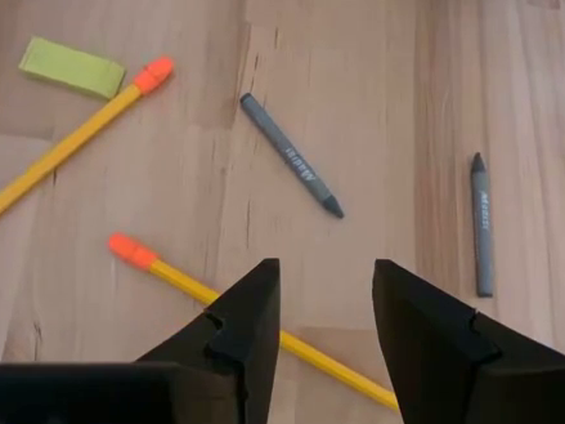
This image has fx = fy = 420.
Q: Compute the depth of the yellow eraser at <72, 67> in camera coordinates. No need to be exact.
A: Roughly 22cm.
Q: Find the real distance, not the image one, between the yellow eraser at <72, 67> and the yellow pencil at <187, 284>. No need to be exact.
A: Roughly 13cm.
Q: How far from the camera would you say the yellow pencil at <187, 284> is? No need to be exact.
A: Roughly 21cm.
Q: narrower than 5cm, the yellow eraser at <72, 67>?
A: Yes.
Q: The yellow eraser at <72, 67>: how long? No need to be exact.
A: Roughly 5cm.
